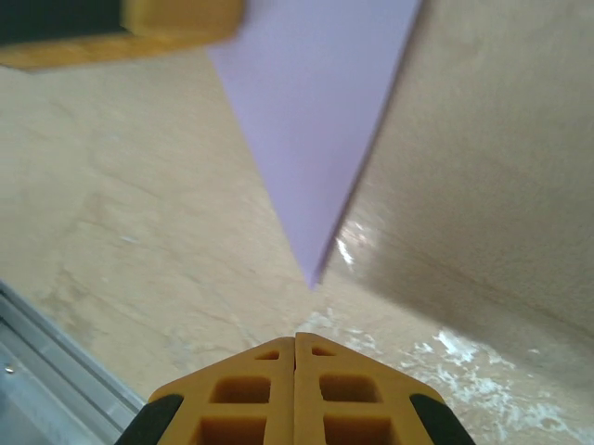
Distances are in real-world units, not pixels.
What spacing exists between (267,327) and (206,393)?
78mm

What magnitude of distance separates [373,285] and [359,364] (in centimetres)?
4.1

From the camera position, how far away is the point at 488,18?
0.266 feet

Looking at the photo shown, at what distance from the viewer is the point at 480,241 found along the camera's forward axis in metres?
0.094

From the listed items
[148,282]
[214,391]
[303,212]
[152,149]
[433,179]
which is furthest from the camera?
[148,282]

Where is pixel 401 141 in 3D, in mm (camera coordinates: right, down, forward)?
(29, -21, 98)

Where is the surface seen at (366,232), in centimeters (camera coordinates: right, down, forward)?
(2.1, 0.4, 11.0)

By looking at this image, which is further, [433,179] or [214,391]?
[433,179]

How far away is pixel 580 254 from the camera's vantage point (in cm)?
8.4

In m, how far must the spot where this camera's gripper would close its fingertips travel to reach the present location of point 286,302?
0.040

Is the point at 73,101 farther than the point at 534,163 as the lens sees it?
Yes

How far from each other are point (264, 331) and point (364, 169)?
7.6 centimetres

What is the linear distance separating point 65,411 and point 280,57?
0.301 m

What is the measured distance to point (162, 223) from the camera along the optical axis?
0.513ft

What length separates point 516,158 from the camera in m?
0.085

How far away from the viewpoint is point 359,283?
115mm

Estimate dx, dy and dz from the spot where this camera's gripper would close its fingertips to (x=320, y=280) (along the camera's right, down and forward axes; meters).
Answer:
(0.008, -0.014, 0.029)

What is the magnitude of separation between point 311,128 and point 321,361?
0.218 ft

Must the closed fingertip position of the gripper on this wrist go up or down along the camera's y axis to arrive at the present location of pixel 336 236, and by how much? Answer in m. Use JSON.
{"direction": "up", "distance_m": 0.029}

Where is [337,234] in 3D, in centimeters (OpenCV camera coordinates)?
(1.3, 0.4, 11.5)

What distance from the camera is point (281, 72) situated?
11.0cm

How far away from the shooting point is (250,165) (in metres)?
0.125

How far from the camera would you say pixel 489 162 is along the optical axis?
8.8 cm

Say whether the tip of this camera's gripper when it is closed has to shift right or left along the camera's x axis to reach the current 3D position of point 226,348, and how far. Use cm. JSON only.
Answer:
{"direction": "left", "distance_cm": 3.0}

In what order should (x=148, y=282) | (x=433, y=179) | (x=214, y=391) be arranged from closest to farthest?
(x=214, y=391)
(x=433, y=179)
(x=148, y=282)

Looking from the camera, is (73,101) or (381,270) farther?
(73,101)

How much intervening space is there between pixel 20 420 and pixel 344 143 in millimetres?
400
